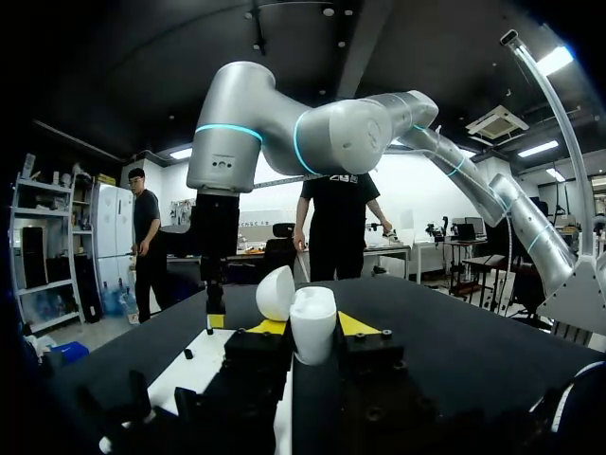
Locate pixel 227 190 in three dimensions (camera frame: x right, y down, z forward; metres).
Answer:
(-0.108, -0.059, 0.221)

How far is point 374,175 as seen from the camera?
123.80 inches

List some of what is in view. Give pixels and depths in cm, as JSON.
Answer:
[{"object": "earbud case", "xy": [312, 336], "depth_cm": 9.8}]

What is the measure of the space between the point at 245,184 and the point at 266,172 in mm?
3142

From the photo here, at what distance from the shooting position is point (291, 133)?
21.9 centimetres

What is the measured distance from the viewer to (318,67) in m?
2.085

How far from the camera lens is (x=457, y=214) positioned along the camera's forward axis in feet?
10.443

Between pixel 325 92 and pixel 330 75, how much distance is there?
1.293 ft

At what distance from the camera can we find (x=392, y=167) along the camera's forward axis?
3.165 meters

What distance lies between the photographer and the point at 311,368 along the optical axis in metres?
0.208

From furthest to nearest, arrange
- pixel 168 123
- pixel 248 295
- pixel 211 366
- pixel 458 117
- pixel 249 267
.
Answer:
pixel 458 117 > pixel 168 123 > pixel 249 267 > pixel 248 295 > pixel 211 366

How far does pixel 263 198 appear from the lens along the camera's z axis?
3.072m

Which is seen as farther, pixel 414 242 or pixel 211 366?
pixel 414 242

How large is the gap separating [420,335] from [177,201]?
3.968m

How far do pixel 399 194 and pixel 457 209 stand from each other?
137.8 cm

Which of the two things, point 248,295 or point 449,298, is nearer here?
point 449,298

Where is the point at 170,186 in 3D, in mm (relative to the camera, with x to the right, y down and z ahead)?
(-2816, -1013, 3002)

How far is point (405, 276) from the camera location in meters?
2.384
